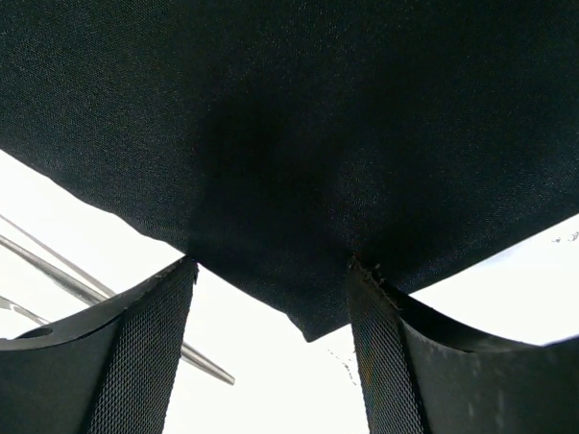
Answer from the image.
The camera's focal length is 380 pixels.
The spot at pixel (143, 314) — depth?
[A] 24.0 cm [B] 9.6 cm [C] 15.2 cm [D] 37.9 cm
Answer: [B] 9.6 cm
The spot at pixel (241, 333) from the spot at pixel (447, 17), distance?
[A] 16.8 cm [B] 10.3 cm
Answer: [A] 16.8 cm
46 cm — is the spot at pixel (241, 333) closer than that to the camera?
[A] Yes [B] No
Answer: [A] Yes
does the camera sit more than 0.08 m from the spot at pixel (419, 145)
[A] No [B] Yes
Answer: [B] Yes
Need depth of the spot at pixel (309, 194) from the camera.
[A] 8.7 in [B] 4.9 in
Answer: [B] 4.9 in
